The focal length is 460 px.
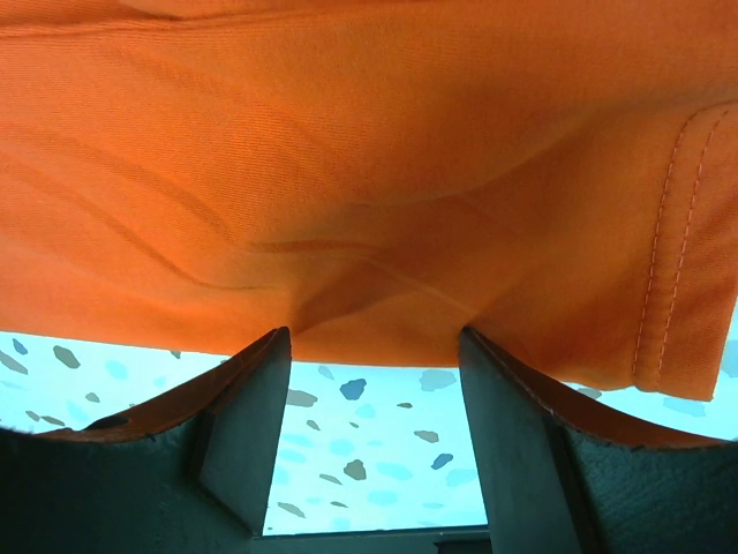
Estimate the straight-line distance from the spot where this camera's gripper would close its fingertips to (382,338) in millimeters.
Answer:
5

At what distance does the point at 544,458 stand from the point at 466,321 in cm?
6.9

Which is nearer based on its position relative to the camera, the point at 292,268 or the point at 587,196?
the point at 587,196

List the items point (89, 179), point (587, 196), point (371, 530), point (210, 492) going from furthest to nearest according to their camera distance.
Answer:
point (371, 530) > point (89, 179) > point (587, 196) > point (210, 492)

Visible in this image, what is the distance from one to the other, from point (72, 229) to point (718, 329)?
190mm

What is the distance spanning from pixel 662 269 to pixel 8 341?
0.266 metres

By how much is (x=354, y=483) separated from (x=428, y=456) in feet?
0.169

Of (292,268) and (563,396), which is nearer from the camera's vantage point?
(563,396)

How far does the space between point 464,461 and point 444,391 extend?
0.159ft

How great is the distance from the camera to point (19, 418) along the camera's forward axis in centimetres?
26.3

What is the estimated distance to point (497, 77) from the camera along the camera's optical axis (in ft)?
0.303

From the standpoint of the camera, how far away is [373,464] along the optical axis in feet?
0.712

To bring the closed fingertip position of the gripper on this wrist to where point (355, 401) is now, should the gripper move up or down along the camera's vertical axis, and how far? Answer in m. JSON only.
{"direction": "down", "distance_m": 0.030}

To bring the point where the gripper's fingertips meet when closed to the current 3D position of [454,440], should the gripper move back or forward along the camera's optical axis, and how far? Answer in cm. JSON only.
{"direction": "forward", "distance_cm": 4.2}

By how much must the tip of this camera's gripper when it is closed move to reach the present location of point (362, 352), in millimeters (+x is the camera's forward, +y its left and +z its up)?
(9, 4, -6)

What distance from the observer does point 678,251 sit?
0.112 m

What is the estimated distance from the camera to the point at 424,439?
0.195 meters

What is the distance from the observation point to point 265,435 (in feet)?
0.380

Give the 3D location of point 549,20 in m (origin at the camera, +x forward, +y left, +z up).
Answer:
(0.085, -0.033, 0.050)

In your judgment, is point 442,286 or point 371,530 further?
point 371,530

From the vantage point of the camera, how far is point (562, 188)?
108mm

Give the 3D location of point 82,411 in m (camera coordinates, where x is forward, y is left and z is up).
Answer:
(0.242, 0.160, -0.069)

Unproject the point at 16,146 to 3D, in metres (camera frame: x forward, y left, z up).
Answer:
(0.129, 0.104, 0.040)

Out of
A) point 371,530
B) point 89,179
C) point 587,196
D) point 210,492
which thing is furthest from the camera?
point 371,530

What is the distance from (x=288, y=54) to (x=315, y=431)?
0.161 meters

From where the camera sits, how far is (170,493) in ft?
0.210

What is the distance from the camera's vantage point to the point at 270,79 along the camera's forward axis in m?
0.101
